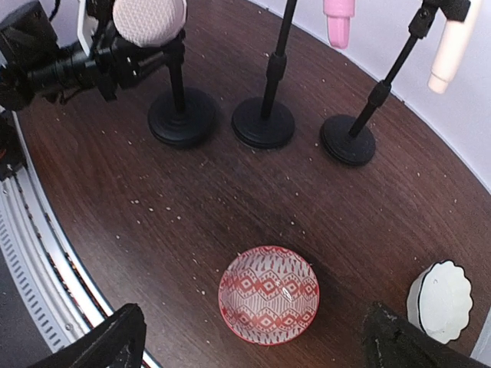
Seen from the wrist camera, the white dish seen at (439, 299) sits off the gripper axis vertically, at 22.7cm down.
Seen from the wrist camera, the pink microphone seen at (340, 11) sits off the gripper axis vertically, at 15.5cm up.
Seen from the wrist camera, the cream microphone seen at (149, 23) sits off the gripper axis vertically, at 12.4cm up.
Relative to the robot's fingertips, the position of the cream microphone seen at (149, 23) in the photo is higher.
